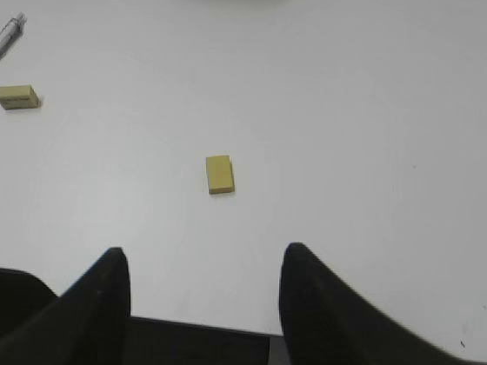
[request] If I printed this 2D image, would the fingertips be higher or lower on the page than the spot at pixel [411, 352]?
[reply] higher
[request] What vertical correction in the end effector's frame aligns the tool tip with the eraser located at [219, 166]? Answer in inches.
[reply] down by 2.4 inches
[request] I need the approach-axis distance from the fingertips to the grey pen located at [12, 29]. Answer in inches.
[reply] approximately 14.8 inches
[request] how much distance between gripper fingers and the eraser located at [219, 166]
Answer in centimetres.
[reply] approximately 25.5 centimetres
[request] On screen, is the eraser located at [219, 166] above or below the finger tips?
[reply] above
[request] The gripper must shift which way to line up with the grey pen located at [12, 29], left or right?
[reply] left
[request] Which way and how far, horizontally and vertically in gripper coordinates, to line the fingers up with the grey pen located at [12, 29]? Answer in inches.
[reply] left by 7.5 inches / up by 1.6 inches
